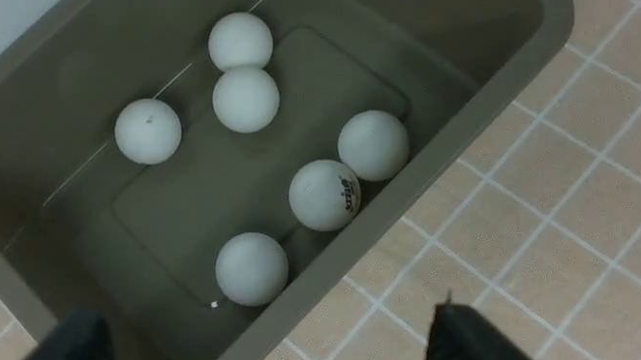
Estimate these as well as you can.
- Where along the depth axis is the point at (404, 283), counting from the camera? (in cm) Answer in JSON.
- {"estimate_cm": 47.7}
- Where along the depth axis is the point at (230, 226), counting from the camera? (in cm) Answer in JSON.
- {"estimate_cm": 49.6}
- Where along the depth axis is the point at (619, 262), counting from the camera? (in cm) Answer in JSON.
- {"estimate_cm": 46.7}
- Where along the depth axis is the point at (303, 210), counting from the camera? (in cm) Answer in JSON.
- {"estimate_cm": 46.1}
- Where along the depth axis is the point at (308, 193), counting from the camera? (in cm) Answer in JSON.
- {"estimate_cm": 45.9}
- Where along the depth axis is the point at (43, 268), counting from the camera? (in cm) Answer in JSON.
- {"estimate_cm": 46.9}
